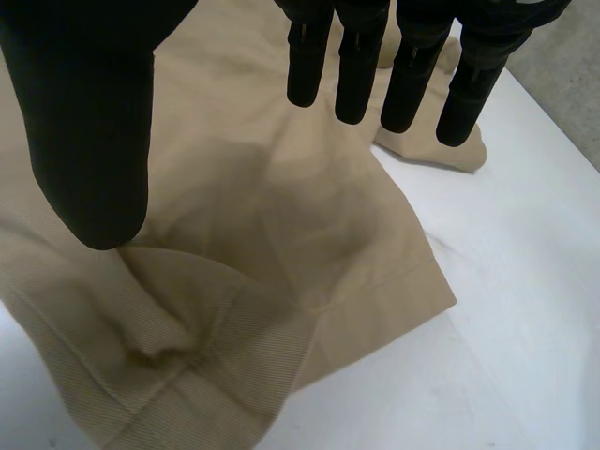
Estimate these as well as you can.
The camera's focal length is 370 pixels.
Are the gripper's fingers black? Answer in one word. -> Yes
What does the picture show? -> A black robotic hand is held over crumpled tan fabric on a white surface.
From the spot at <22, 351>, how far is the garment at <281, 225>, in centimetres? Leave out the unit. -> 14.3
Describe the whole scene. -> A tan piece of fabric, which looks like a garment, lies loosely folded on a white surface. Black robotic fingers reach in from the top of the view. A patch of grey shows in the upper right corner.
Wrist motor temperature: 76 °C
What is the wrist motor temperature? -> The wrist motor temperature is 76 °C.
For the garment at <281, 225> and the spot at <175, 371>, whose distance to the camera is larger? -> garment at <281, 225>
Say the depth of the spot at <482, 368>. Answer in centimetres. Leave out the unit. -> 24.7
